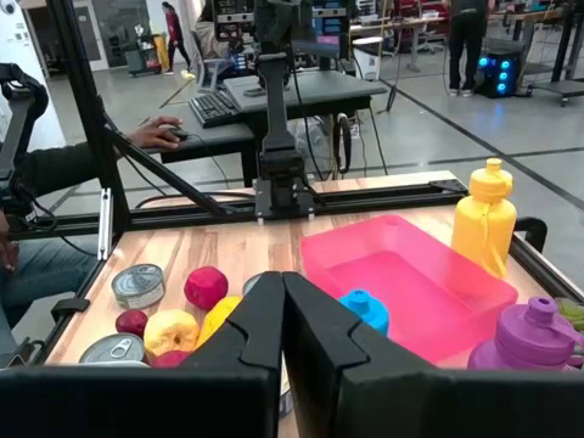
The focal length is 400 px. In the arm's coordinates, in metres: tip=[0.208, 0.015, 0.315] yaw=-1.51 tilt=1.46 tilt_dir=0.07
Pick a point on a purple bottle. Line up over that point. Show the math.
Purple bottle: pixel (537, 336)
Spot straight below the gripper: below the picture
Offset right in the picture ≈ 0.184 m
Offset up in the picture ≈ 0.125 m
Picture right, in the arm's axes = (cos(yaw), sin(yaw)) = (cos(-1.51), sin(-1.51)) = (0.061, -0.998)
Picture up, in the arm's axes = (-sin(yaw), cos(yaw)) = (0.998, 0.061)
Move = offset right * picture right + offset up * picture up = 0.184 * (0.061, -0.998) + 0.125 * (0.998, 0.061) = (0.136, -0.176) m
Target = tip + move = (0.208, 0.015) + (0.136, -0.176) = (0.344, -0.161) m
Length of the move = sqrt(0.136^2 + (-0.176)^2) = 0.222 m
Lined up already (within 0.02 m)? 0.222 >= 0.02, so no
